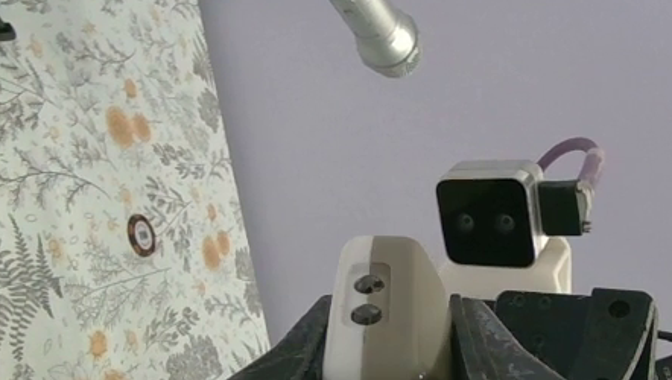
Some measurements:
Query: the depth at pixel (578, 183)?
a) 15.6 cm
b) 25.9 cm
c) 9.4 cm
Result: b
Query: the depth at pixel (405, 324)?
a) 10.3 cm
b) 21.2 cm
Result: a
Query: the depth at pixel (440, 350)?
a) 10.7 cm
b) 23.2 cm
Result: a
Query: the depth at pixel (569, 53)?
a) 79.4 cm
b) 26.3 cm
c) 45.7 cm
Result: a
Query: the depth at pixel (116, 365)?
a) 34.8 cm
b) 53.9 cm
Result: b
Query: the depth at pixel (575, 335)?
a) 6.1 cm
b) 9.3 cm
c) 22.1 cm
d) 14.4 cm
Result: c
